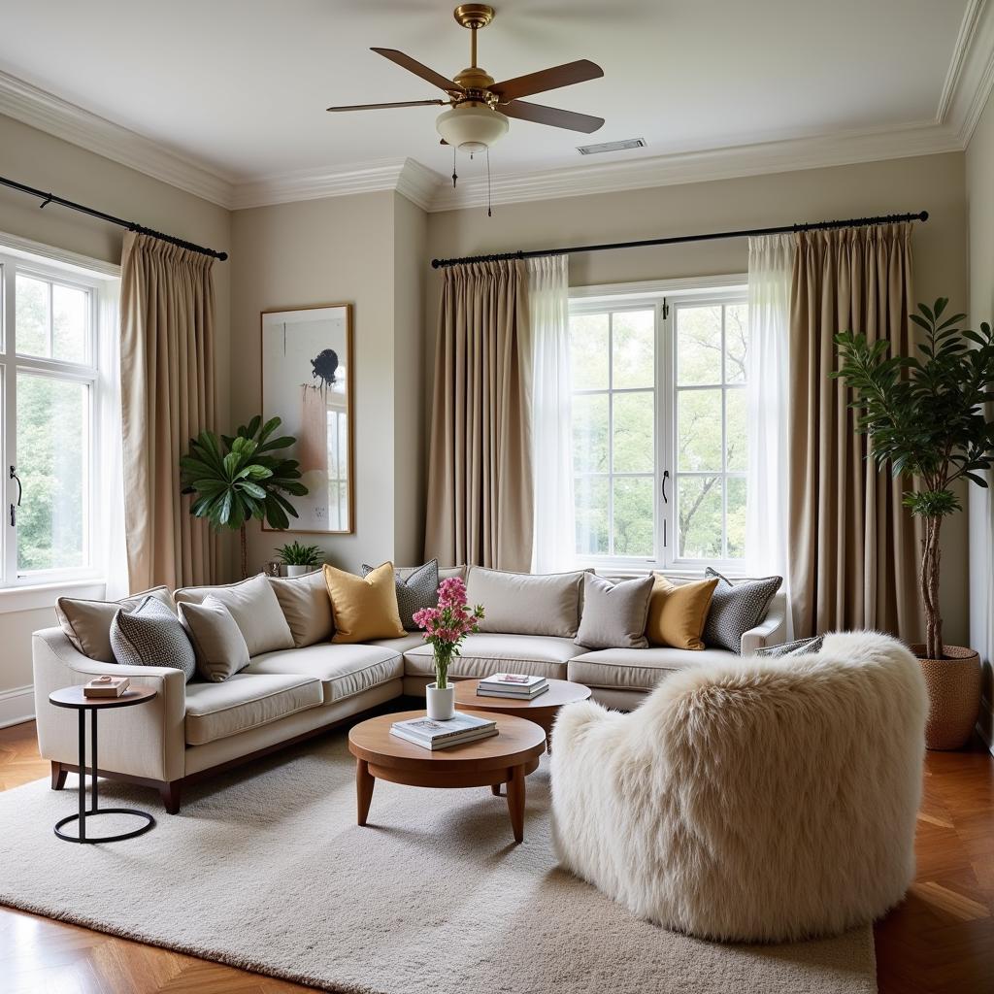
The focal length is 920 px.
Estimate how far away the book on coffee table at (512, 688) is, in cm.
388.3
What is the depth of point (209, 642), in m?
3.980
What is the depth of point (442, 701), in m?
3.410
